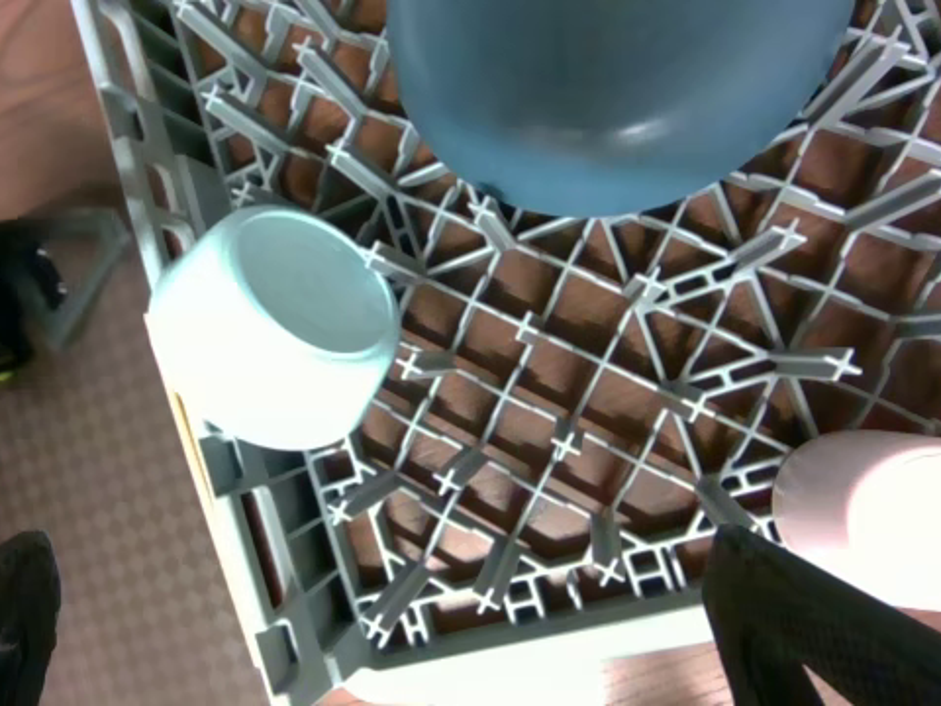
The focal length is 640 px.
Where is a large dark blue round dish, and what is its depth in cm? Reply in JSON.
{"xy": [593, 104], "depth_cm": 25.1}
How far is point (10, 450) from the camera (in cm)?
46.5
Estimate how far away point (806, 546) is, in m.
0.259
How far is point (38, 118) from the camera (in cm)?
46.4
